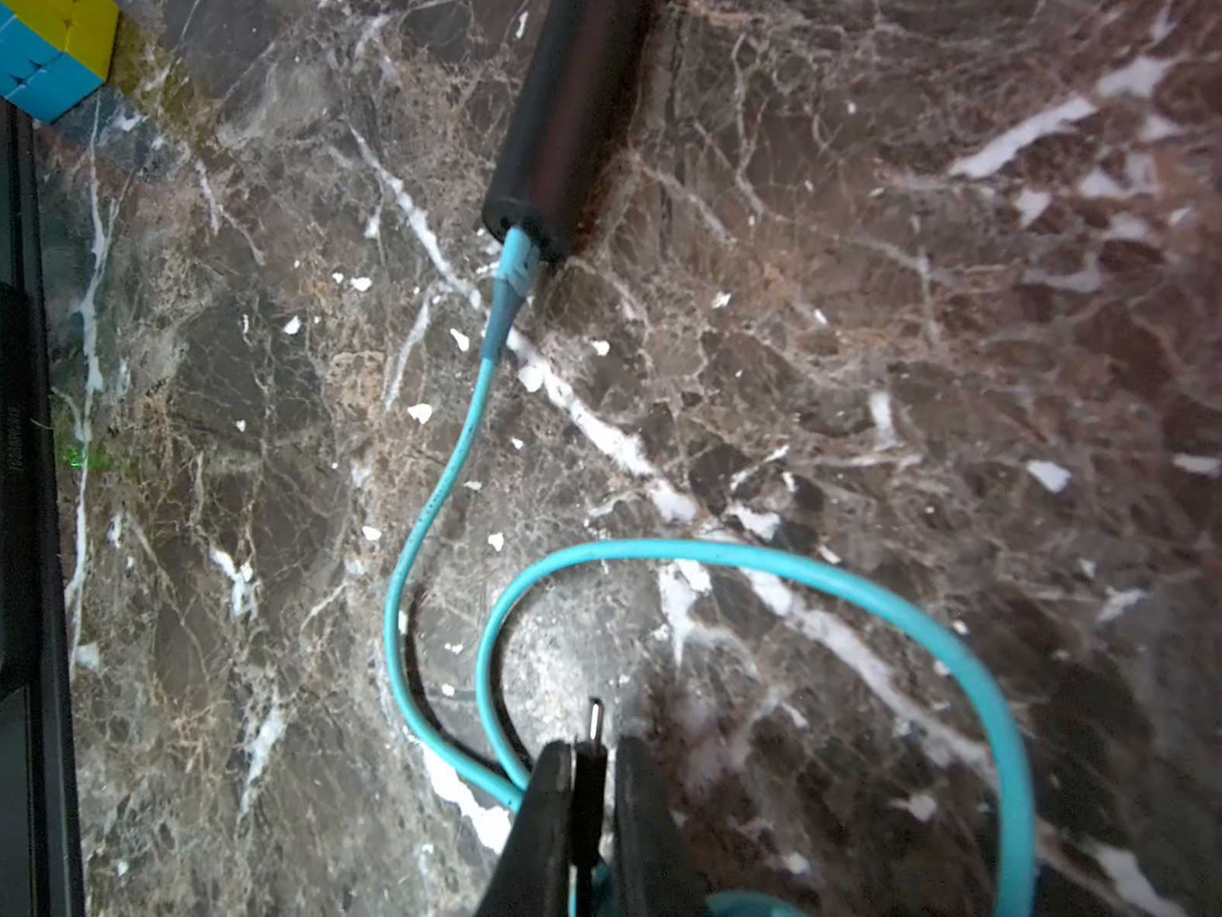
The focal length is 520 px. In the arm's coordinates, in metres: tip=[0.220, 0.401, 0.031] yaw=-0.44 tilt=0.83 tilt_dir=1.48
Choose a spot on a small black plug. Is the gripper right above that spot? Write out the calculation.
Small black plug: at (590, 781)
Going straight down, the gripper lands at: (589, 763)
Error right in the image ≈ 0.002 m
Error up in the image ≈ -0.001 m
Image right, in the arm's axes = (cos(yaw), sin(yaw)) = (cos(-0.44), sin(-0.44)) = (0.905, -0.426)
Image up, in the arm's axes = (-sin(yaw), cos(yaw)) = (0.426, 0.905)
Move = error right × image right + error up × image up = 0.002 × (0.905, -0.426) + (-0.001) × (0.426, 0.905) = (0.001, -0.002) m
Target = tip + move = (0.220, 0.401) + (0.001, -0.002) = (0.221, 0.399) m
Length of the move = √(0.001² + (-0.002)²) = 0.002 m
Lined up (within 0.02 m)? 0.002 < 0.02, so yes
